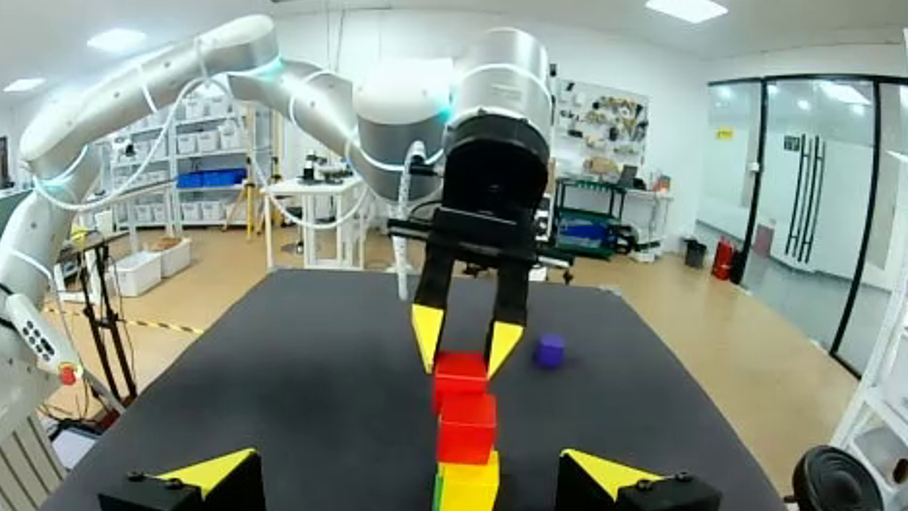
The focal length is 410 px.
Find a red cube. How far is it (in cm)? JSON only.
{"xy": [471, 415], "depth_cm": 21.5}
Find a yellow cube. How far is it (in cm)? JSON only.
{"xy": [471, 486], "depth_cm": 20.8}
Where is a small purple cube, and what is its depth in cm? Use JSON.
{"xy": [548, 355], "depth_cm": 48.5}
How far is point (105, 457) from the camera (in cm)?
27.9
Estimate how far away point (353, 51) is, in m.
3.835
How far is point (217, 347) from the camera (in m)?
0.485
